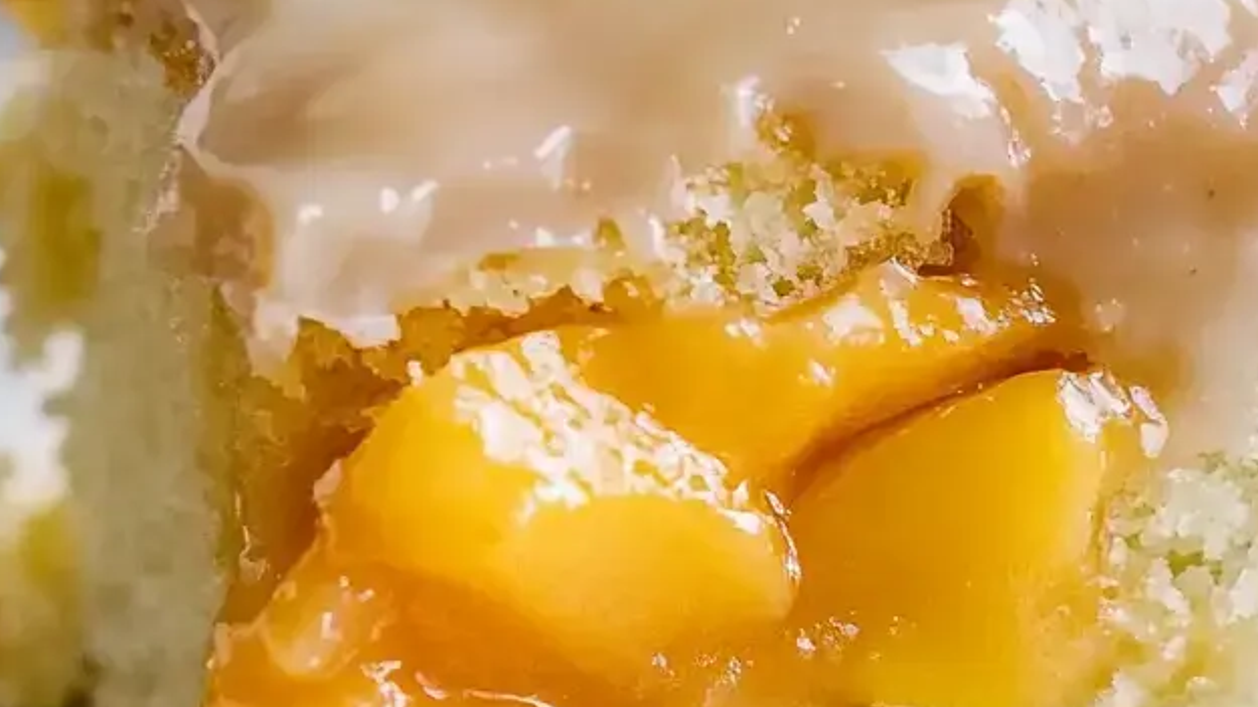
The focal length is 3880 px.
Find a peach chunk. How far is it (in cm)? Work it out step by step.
Pixel: (816, 363)
Endpoints: (594, 385), (1051, 323)
Apparent span = sqrt((1051 - 594)^2 + (385 - 323)^2) = 461 px
Actual span ≈ 1.9 cm
Depth = focal length * actual span / apparent span = 3880 * 1.9 / 461 = 16.0 cm
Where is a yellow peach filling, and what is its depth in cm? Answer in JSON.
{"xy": [643, 597], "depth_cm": 15.9}
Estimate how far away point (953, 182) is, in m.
0.161
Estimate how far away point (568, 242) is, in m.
0.155
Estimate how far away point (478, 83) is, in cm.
15.8
